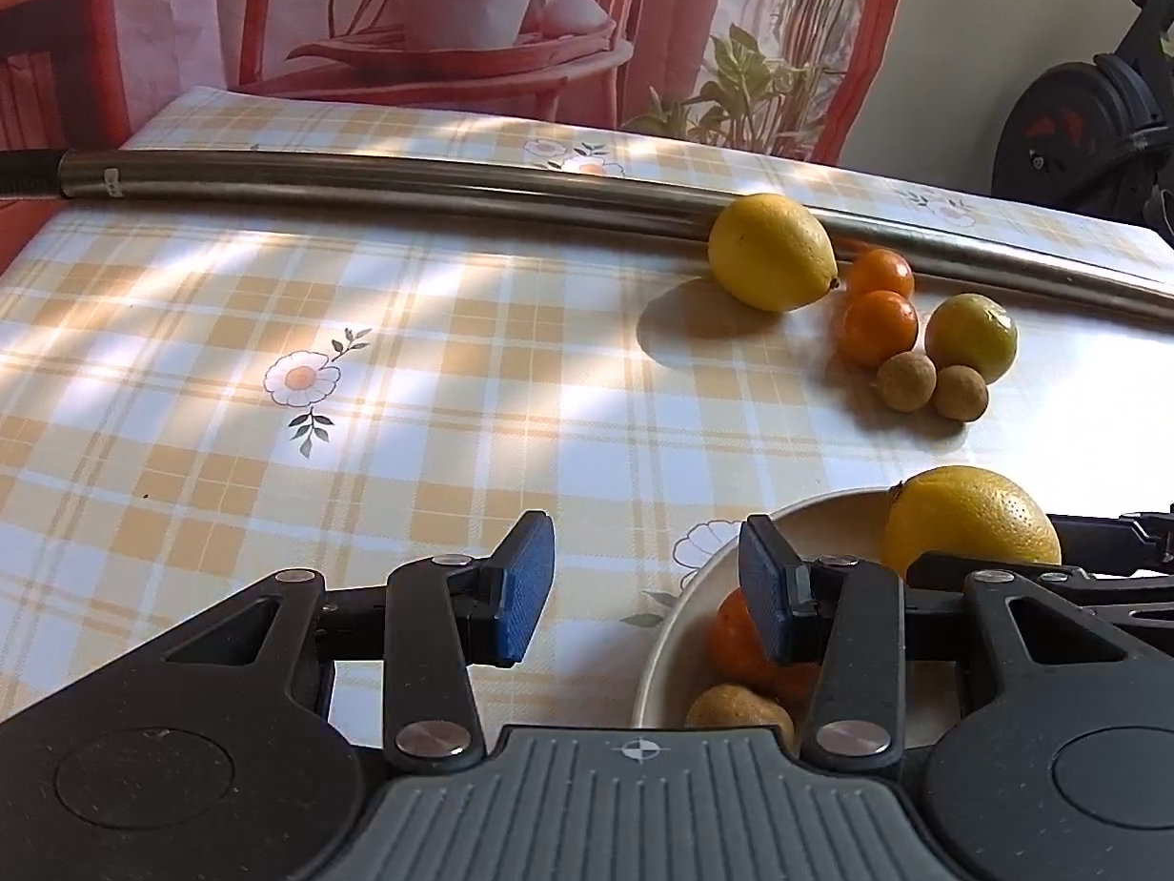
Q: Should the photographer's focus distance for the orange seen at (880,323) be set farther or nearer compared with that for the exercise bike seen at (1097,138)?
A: nearer
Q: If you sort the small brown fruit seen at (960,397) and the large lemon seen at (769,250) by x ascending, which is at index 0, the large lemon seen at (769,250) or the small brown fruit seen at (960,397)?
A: the large lemon
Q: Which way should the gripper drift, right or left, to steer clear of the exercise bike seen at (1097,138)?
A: left
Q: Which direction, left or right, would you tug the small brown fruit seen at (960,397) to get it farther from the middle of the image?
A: right
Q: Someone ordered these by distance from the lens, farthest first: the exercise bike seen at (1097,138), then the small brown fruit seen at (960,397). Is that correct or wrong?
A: correct
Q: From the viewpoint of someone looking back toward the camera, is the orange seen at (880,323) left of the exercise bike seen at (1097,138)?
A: no
